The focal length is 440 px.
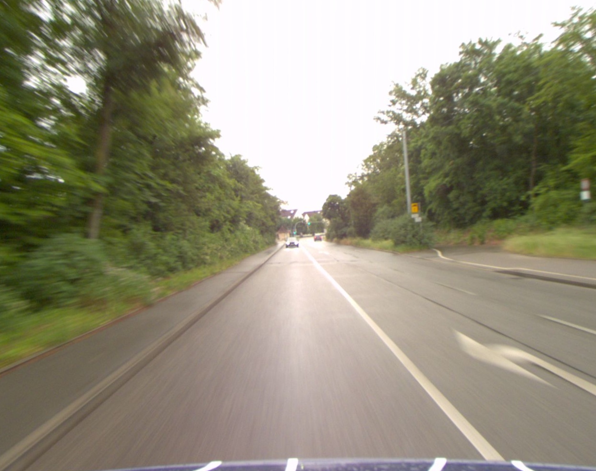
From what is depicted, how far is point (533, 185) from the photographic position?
34.4 meters

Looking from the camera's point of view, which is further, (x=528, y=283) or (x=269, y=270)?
(x=269, y=270)

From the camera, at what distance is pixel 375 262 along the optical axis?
77.7ft

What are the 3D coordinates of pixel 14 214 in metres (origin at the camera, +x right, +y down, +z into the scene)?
(-6.10, -0.44, 9.36)

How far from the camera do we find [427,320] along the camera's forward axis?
26.7 ft

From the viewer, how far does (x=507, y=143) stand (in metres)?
35.0

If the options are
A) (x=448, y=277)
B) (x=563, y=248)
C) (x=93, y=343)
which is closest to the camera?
(x=93, y=343)

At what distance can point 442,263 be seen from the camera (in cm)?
2097

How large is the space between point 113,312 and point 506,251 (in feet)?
67.1

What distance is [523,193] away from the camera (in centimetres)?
3362

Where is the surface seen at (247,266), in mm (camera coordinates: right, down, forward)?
(-2783, 1713, 23958)

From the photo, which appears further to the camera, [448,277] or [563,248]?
[563,248]

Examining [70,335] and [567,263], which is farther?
[567,263]

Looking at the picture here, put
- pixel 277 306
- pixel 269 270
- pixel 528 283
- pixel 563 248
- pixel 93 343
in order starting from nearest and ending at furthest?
1. pixel 93 343
2. pixel 277 306
3. pixel 528 283
4. pixel 563 248
5. pixel 269 270

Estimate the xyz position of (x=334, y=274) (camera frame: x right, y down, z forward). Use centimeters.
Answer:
(147, 162, 1791)

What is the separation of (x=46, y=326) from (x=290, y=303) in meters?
5.27

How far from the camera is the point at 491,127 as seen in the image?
37.5m

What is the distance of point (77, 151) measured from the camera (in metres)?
11.7

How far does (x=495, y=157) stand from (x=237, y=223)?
2342 centimetres

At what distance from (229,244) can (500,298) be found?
69.0ft

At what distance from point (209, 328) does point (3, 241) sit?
4934 mm

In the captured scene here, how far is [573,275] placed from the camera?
41.4 ft

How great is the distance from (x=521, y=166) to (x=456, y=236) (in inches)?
288
